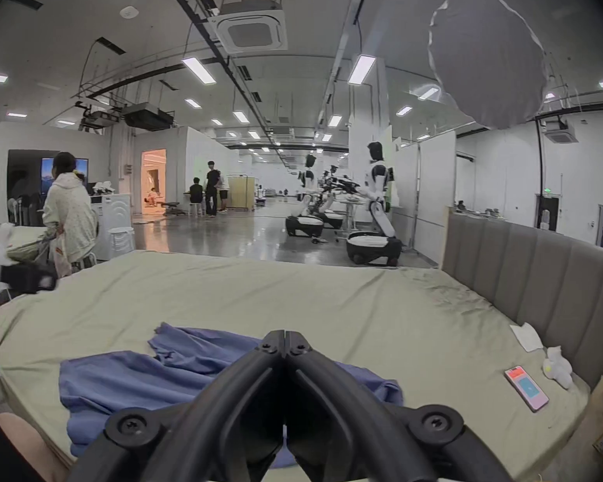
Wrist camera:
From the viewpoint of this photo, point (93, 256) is 3.7 ft away.
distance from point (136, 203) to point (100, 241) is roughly 19.5 ft
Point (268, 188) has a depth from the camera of 26.7 ft.
